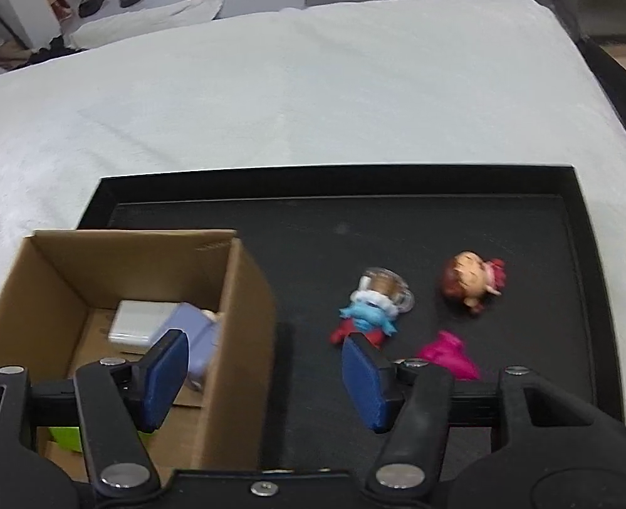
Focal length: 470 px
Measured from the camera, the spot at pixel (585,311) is 27cm away.
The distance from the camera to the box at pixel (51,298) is 26cm.
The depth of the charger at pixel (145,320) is 27cm.
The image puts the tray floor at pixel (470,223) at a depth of 32cm.
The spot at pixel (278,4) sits 139cm from the camera.
